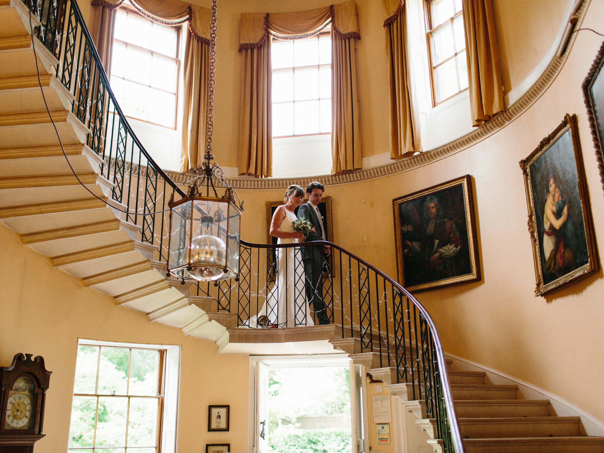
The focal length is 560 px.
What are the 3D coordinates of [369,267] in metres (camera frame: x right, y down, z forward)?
(0.68, 0.42, 5.68)

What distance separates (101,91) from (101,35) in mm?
797

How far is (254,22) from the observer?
859cm

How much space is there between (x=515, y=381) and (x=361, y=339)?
1.66m

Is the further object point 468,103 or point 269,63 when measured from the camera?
point 269,63

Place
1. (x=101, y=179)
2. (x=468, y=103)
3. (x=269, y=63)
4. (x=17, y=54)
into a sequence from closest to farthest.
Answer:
(x=17, y=54) < (x=101, y=179) < (x=468, y=103) < (x=269, y=63)

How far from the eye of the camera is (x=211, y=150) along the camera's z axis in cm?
745

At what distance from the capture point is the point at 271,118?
8220 millimetres

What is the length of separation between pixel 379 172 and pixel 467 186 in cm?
143

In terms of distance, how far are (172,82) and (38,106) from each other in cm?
470

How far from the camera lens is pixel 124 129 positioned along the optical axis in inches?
206

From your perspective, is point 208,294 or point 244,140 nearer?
point 208,294

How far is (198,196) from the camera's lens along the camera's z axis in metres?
3.48

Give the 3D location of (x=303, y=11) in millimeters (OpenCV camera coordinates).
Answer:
(20, -3339, 8619)

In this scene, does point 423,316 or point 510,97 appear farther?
point 510,97

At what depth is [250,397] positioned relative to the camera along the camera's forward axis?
22.7ft

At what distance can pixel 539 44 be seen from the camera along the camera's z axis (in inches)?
225

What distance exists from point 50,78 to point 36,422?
2.94 m

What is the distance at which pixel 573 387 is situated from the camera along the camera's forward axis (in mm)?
4828

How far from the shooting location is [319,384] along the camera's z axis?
10398 mm

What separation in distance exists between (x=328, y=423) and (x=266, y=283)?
5.15 meters

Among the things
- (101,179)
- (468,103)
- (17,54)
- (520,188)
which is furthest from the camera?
(468,103)

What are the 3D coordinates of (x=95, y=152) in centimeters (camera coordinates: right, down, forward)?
(-161, -58, 430)
